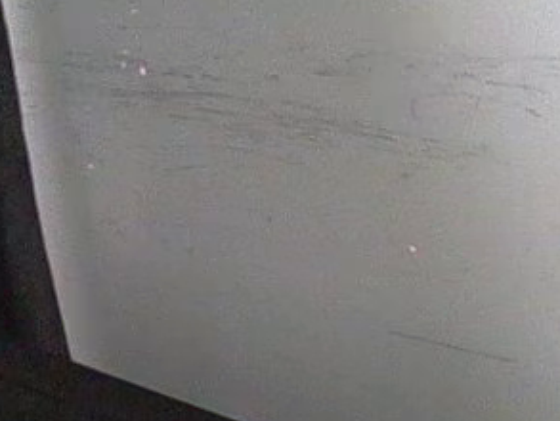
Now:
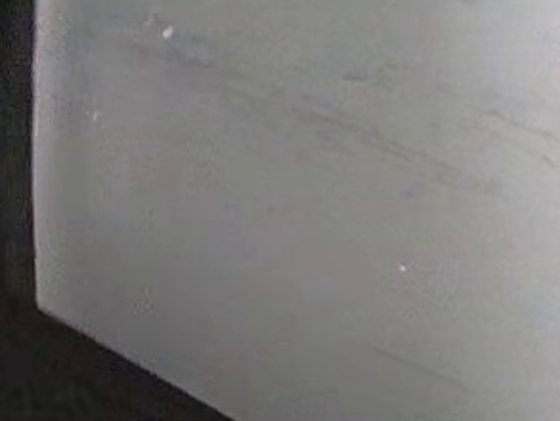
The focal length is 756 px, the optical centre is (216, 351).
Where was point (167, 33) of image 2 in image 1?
[142, 70]
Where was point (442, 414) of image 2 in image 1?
[483, 386]
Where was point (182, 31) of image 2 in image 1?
[155, 65]
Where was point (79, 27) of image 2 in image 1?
[60, 85]
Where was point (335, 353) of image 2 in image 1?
[365, 346]
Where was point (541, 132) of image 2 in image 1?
[520, 87]
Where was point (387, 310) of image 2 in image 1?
[406, 294]
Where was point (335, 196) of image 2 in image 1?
[332, 192]
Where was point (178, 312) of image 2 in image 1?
[207, 337]
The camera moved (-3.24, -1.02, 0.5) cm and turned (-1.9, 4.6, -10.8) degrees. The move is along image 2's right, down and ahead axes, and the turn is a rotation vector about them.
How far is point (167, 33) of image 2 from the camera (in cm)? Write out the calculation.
In image 1: (142, 70)
Lens distortion: small
With the camera's turn undone = (142, 70) rotated by (1.9, -4.6, 10.8) degrees = (137, 24)
Shift in x = 137 - 167 = -30 px
Pixels from centre = 137 - 216 = -79 px
Depth = (focal length * move right - pixels from centre * move ahead) / shift = (756 * (-3.24) - (-79) * 0.5) / (-30) = (-2449.44 - (-39.5)) / (-30) = -2409.94 / (-30) = 80.3 cm
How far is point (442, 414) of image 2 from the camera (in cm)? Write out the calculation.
In image 1: (483, 386)
Lens distortion: small
With the camera's turn undone = (483, 386) rotated by (1.9, -4.6, 10.8) degrees = (408, 403)
Shift in x = 408 - 442 = -34 px
Pixels from centre = 408 - 216 = 192 px
Depth = (focal length * move right - pixels from centre * move ahead) / shift = (756 * (-3.24) - 192 * 0.5) / (-34) = (-2449.44 - 96) / (-34) = -2545.44 / (-34) = 74.9 cm
